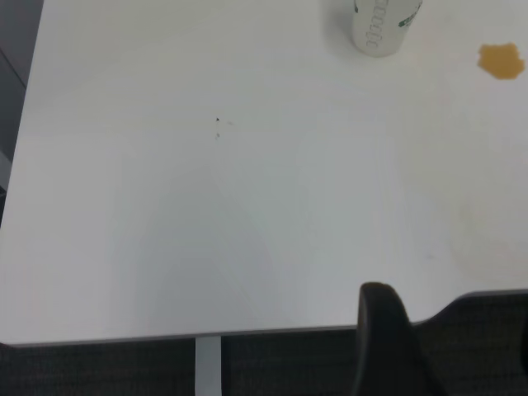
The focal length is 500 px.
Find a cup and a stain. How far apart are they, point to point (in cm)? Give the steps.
Cup: pixel (381, 27), depth ≈ 54.7 cm
Stain: pixel (501, 60), depth ≈ 59.1 cm
Gap across the image ≈ 15.0 cm
Depth gap = 59.1 - 54.7 = 4.4 cm
Total distance = √(gap across the image² + depth gap²) = √(15.0² + 4.4²) = 15.6 cm
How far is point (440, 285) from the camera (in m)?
0.477
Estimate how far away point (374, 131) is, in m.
0.552
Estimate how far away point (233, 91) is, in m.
0.578
